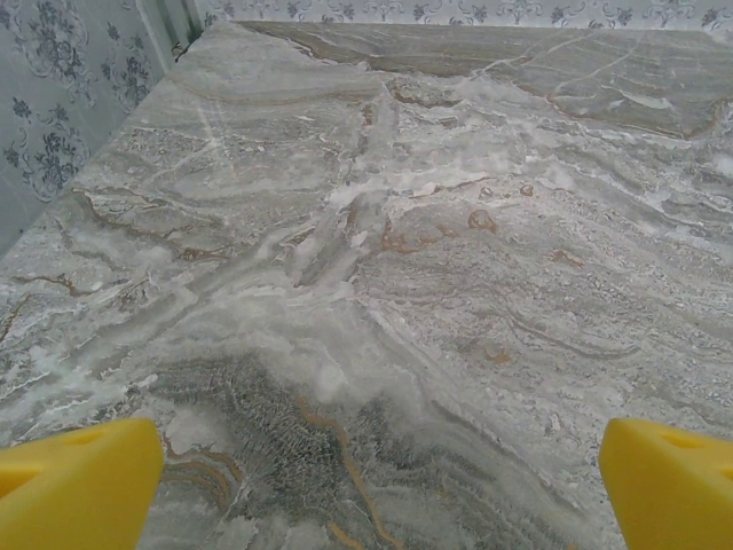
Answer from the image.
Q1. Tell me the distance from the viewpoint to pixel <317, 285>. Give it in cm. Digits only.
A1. 20.3

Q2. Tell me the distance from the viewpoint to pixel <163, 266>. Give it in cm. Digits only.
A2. 21.5

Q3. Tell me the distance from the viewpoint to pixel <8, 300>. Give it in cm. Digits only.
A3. 20.8

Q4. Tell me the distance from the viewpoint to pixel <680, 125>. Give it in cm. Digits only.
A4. 26.2

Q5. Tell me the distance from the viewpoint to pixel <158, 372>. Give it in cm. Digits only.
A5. 18.0

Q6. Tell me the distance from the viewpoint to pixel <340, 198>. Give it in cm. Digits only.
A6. 23.8

